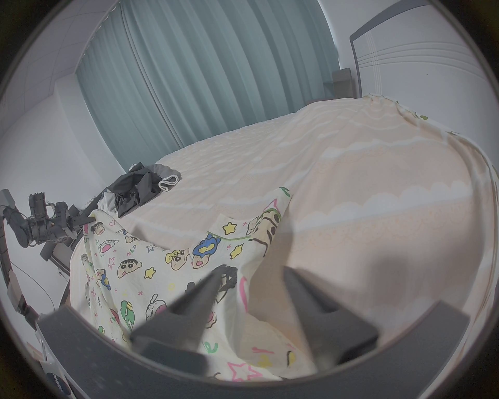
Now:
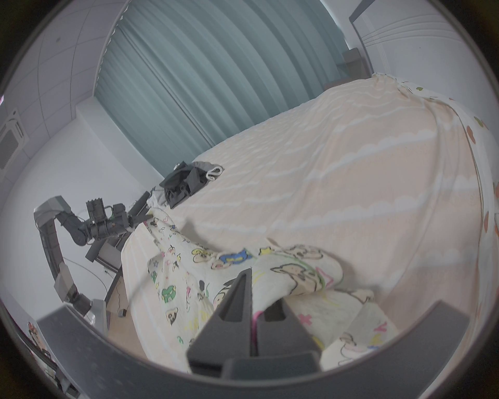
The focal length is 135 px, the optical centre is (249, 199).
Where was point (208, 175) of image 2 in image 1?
[161, 184]
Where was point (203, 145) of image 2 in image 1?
[172, 146]
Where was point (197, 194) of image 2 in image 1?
[146, 206]
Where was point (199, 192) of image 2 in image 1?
[149, 203]
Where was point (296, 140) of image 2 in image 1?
[266, 157]
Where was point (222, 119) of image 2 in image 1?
[195, 121]
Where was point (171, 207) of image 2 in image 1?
[120, 216]
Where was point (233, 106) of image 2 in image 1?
[209, 109]
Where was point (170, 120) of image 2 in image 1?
[141, 113]
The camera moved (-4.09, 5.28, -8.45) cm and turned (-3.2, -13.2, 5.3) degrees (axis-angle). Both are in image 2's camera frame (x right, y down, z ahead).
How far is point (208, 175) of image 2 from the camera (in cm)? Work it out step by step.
Match in image 1: (161, 184)
Lens distortion: too large to triangulate
Depth ≈ 63.2 cm
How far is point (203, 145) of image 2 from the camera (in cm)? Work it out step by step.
Match in image 1: (172, 146)
Lens distortion: too large to triangulate
Depth ≈ 169.1 cm
